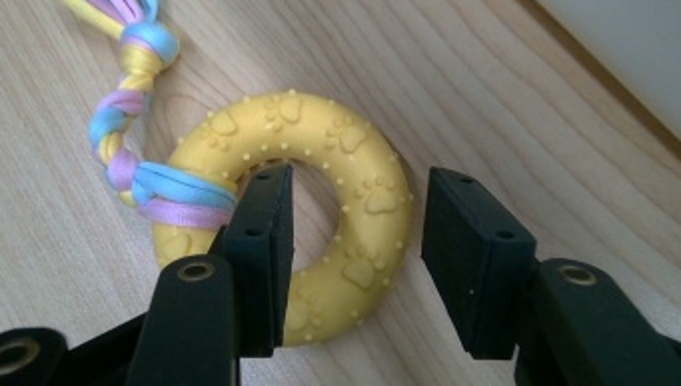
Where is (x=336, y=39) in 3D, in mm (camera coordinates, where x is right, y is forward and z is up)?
(-1, 140, 50)

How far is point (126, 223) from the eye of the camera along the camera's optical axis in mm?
131

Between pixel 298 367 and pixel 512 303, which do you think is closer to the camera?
pixel 512 303

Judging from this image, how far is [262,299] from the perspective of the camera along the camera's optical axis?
7.4 centimetres

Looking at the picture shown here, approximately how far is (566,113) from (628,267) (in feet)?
0.155

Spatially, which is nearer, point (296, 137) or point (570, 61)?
point (296, 137)

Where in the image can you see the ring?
(302, 129)

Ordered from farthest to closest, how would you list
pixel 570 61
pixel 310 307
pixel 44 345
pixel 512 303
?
pixel 570 61 > pixel 310 307 > pixel 512 303 > pixel 44 345

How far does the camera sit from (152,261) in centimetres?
12.8

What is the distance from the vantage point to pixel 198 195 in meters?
0.096

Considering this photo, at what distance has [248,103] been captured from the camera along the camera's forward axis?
0.105 m

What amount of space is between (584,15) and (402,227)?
0.249 ft

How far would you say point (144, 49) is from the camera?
130 mm

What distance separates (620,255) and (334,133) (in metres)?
0.087

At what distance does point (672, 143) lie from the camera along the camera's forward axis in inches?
5.10

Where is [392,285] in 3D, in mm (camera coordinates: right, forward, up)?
(15, 124, -26)

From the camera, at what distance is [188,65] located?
140 millimetres

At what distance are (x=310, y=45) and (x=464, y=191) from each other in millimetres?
77
